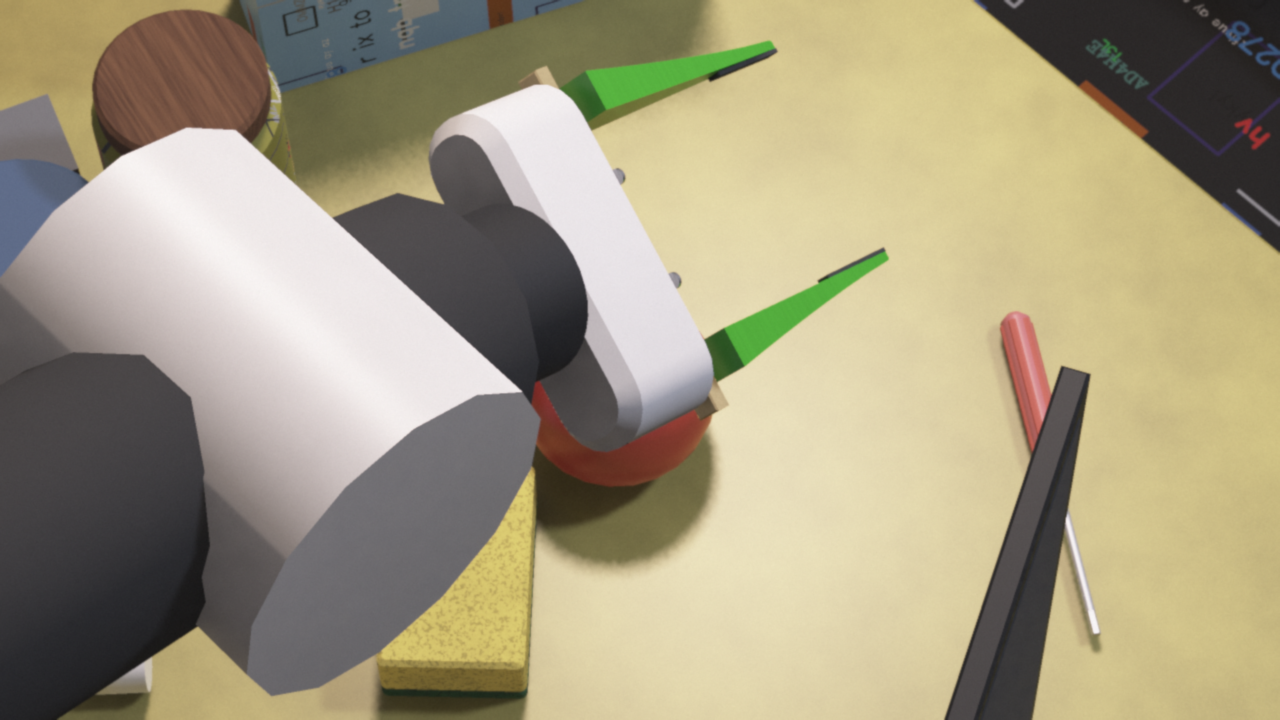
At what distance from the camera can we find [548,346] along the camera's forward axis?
1.099 m

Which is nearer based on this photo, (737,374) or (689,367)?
(689,367)

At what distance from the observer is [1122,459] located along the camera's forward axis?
158.8 cm

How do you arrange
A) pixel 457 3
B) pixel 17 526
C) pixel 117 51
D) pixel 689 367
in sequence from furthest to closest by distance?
pixel 457 3 > pixel 117 51 > pixel 689 367 > pixel 17 526

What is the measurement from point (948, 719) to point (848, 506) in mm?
598

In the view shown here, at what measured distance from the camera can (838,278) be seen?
3.958ft

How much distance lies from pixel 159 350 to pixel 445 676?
1.785 feet

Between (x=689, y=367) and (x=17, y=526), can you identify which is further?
(x=689, y=367)

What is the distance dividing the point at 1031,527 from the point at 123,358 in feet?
0.763

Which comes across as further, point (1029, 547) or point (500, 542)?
point (500, 542)

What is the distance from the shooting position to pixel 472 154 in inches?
44.18

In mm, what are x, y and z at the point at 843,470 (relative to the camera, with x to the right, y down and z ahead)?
(81, 44, 1588)

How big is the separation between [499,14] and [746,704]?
12.92 inches

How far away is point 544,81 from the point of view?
1.157 meters

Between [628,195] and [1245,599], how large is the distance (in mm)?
305

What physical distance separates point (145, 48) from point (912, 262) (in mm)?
331

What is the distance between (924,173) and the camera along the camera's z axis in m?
1.653

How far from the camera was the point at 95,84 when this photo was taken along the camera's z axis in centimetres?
150.8

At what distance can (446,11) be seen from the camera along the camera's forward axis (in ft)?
5.469

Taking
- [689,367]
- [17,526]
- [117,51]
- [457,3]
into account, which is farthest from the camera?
[457,3]

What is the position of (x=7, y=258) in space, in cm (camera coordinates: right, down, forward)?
(-24.0, -3.8, 151.4)

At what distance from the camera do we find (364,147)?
1664 mm

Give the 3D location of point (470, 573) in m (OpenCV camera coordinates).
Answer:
(-0.065, 0.082, 1.536)
